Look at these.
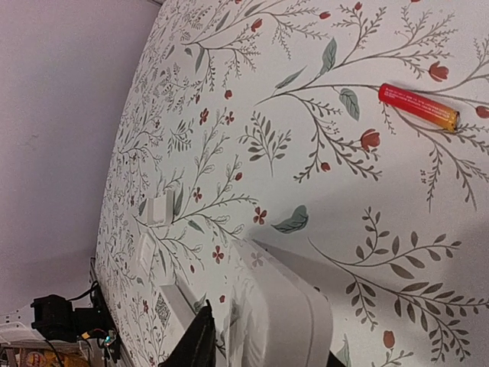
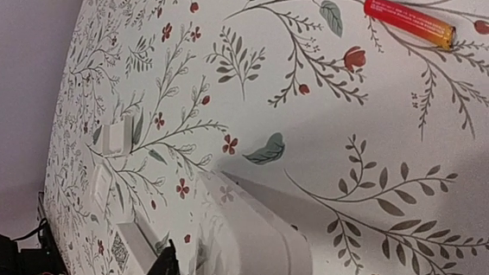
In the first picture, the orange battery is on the right.
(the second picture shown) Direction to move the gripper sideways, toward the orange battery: right.
